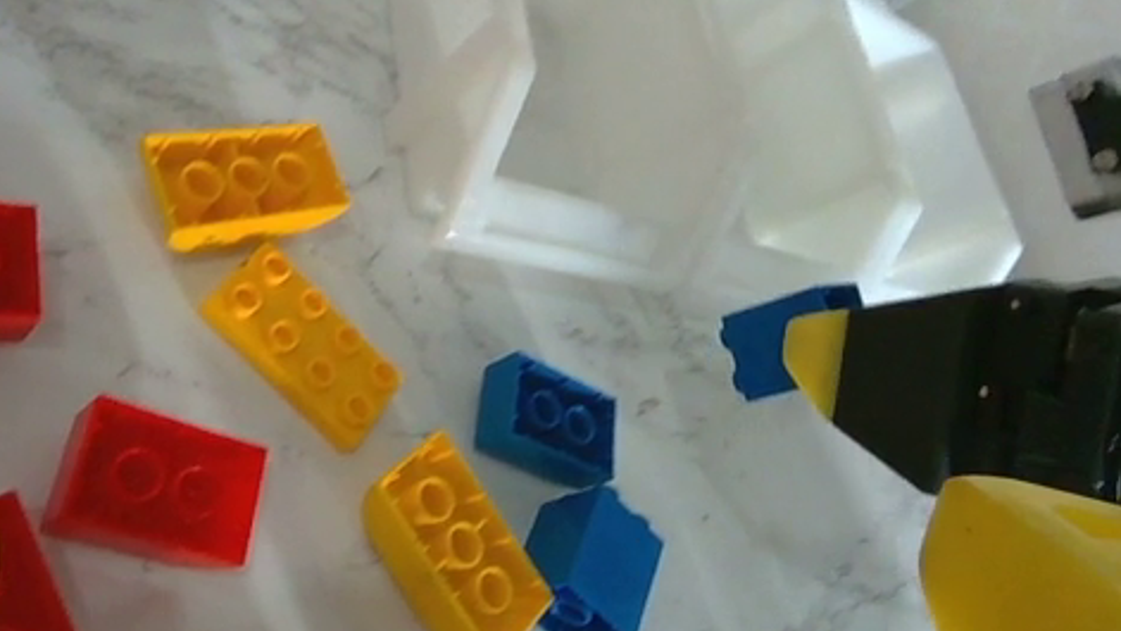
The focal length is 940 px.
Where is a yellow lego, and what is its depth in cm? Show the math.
Position in the image: (462, 572)
Edge pixels: (402, 592), (503, 524)
Size in pixels = √((503 − 402)² + (592 − 524)²) = 122 px
Real size ≈ 3.7 cm
Depth = focal length × real size / size in pixels = 940 × 3.7 / 122 = 28.5 cm
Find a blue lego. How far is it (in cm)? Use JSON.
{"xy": [589, 544], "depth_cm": 29.4}
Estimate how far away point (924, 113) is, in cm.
54.4
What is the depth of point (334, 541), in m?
0.277
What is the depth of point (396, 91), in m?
0.374
